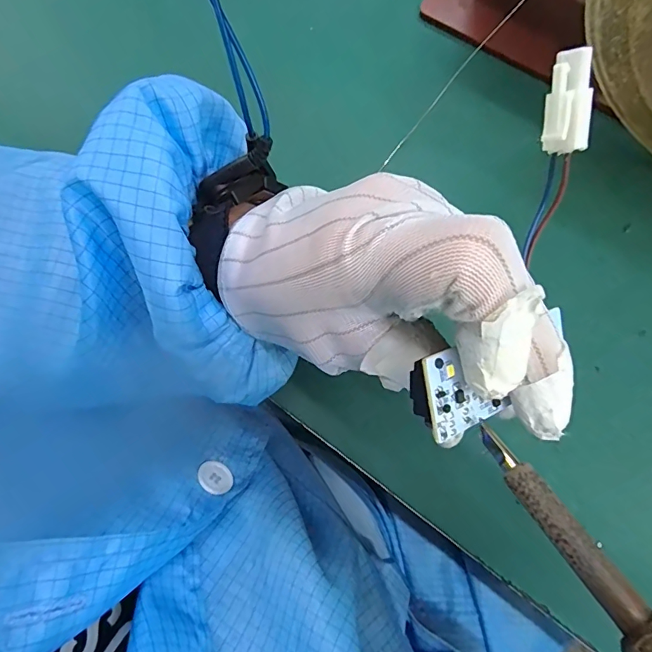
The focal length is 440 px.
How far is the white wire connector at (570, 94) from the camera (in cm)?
12.2
